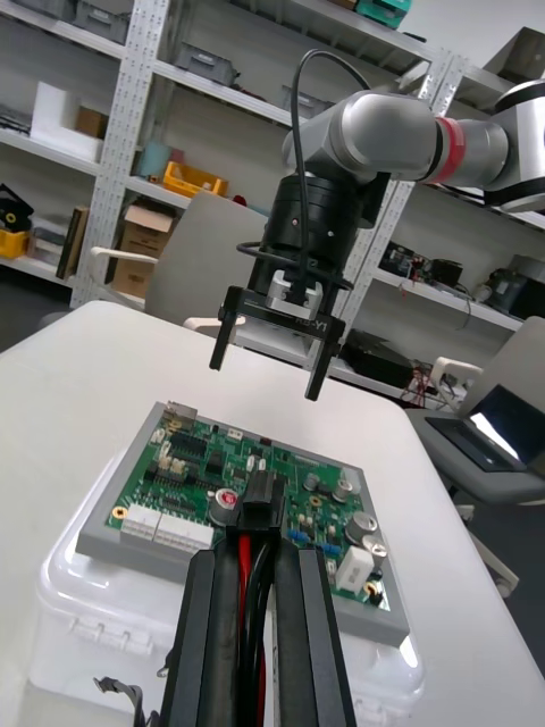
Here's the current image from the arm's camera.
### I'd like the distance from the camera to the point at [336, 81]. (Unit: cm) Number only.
245.3

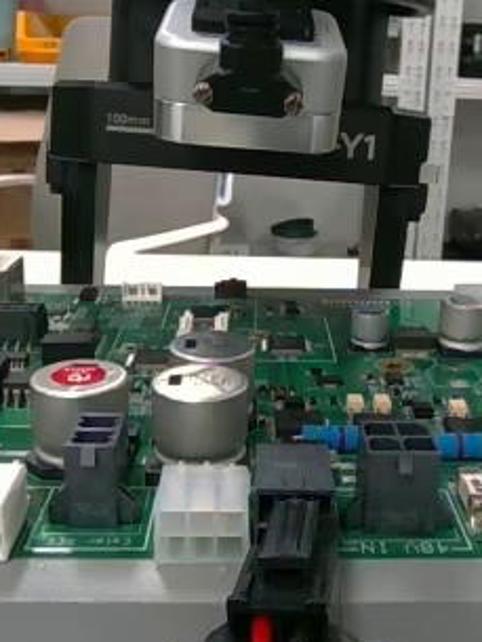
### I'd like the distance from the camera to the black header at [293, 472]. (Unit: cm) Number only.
13.3

